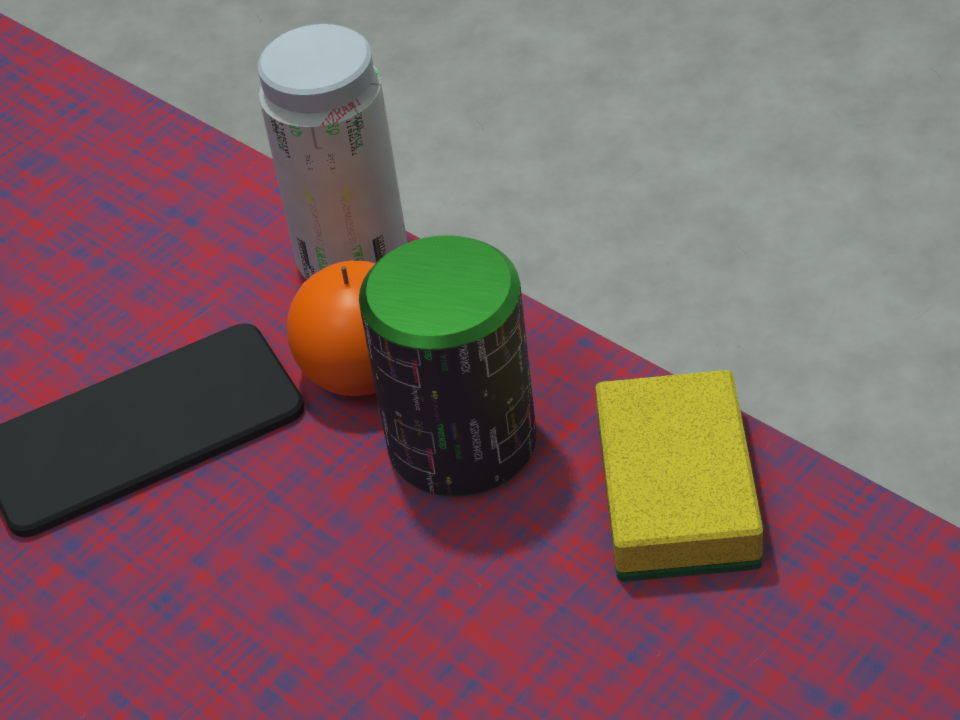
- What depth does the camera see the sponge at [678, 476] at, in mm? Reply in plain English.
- It's 870 mm away.
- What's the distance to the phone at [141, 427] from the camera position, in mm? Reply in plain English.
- About 952 mm from the camera.
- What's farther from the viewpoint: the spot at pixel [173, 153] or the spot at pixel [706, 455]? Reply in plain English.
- The spot at pixel [173, 153] is further.
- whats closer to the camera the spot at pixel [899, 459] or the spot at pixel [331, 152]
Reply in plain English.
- It looks like the spot at pixel [331, 152] is nearer.
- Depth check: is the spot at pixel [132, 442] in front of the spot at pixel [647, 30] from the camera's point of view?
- yes
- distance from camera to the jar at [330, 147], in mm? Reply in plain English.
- Roughly 941 mm from the viewpoint.
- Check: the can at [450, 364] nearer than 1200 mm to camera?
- yes
